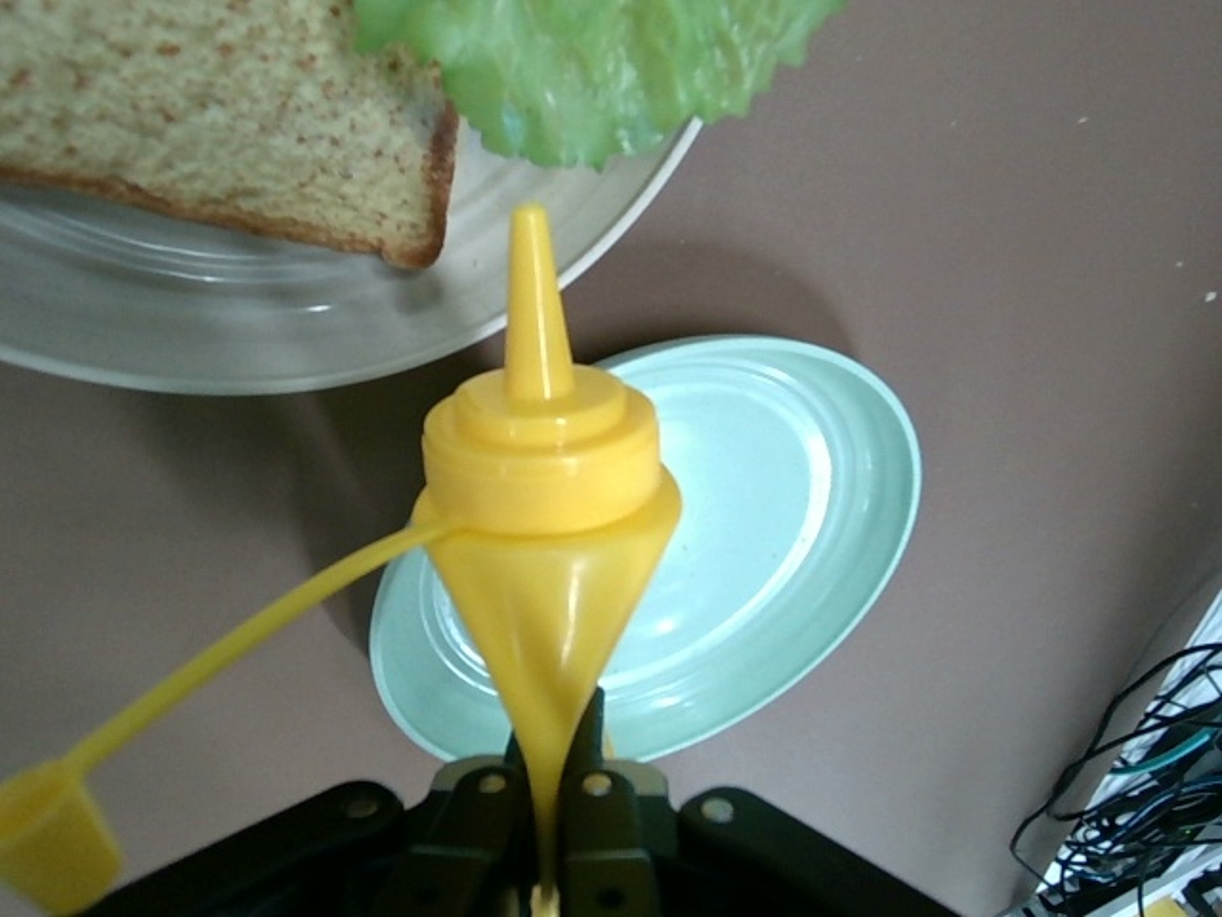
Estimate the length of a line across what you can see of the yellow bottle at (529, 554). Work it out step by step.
Real size ≈ 3.7 cm
Edge pixels: (445, 584), (678, 503)
Size in pixels = √((678 - 445)² + (584 - 503)²) = 247 px
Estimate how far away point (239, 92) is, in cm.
12.8
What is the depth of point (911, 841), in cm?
61.5
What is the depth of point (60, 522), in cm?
18.8
